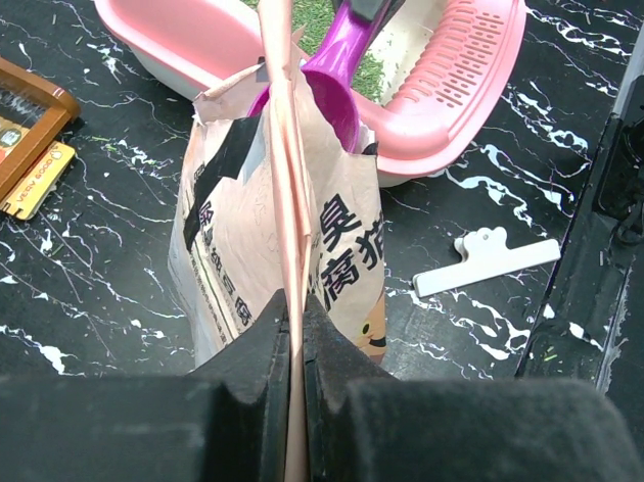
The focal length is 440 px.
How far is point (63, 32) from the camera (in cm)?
46.6
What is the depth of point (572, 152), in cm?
47.0
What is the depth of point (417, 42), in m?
0.497
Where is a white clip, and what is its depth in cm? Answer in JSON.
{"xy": [491, 260], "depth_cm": 40.6}
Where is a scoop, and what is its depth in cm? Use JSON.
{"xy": [331, 66], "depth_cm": 22.7}
